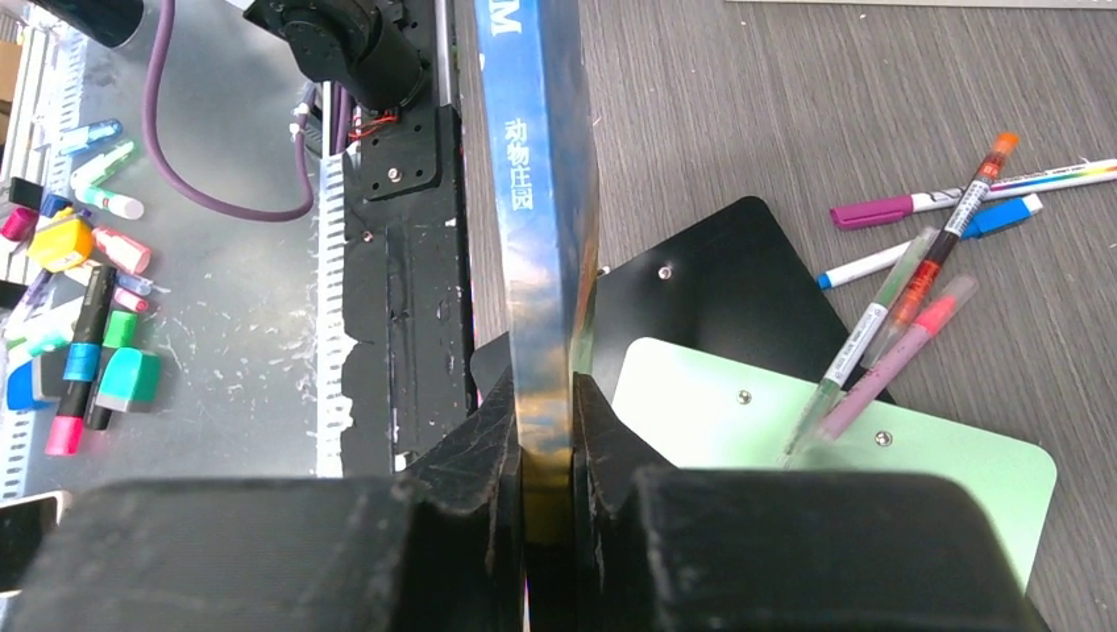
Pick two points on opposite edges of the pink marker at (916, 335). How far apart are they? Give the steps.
Actual size ≈ 11.8 cm
Edge pixels: (820, 438), (971, 278)
Apparent size = √((971 − 820)² + (438 − 278)²) = 220 px
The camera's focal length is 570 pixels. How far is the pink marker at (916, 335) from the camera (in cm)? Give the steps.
Depth = focal length × actual size / apparent size = 570 × 11.8 / 220 = 30.6 cm
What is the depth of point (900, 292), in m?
0.302
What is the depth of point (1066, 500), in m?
0.273
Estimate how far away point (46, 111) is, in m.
0.636
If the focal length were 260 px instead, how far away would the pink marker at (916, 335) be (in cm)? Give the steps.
Depth = focal length × actual size / apparent size = 260 × 11.8 / 220 = 13.9 cm
